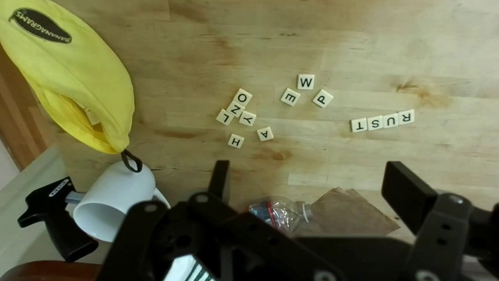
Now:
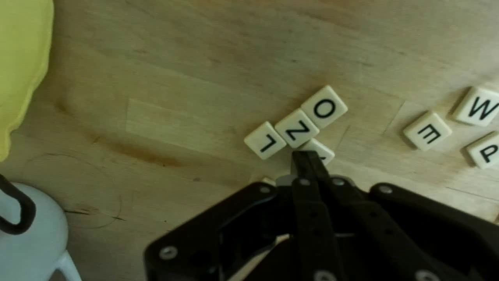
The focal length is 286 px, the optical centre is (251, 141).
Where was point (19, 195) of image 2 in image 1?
[134, 158]
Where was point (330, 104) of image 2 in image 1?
[243, 95]
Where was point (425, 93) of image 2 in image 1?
[281, 81]
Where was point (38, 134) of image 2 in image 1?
[134, 135]
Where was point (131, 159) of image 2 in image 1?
[173, 138]
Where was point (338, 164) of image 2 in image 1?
[259, 119]
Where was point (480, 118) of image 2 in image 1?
[308, 86]
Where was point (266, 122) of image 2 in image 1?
[222, 109]
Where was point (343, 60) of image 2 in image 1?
[242, 77]
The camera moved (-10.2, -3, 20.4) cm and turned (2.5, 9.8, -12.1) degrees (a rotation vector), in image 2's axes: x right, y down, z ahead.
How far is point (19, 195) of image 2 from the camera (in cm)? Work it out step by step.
In image 1: (134, 158)
Lens distortion: small
Without the rotation = (134, 158) rotated by (-2.5, -9.8, 12.1) degrees = (70, 140)
Disparity in y = 140 - 195 = -55 px
Pixels from centre = 140 - 141 = -1 px
Depth = (focal length * move down - pixels from centre * move ahead) / disparity = (286 * (-3) - (-1) * 20.4) / (-55) = (-858 - (-20.4)) / (-55) = -837.6 / (-55) = 15.2 cm
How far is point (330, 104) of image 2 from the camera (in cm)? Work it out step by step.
In image 1: (243, 95)
Lens distortion: small
Without the rotation = (243, 95) rotated by (-2.5, -9.8, 12.1) degrees = (203, 101)
Disparity in x = 203 - 330 = -127 px
Pixels from centre = 203 - 251 = -48 px
Depth = (focal length * move right - pixels from centre * move ahead) / disparity = (286 * (-10.2) - (-48) * 20.4) / (-127) = (-2917.2 - (-979.2)) / (-127) = -1938 / (-127) = 15.3 cm
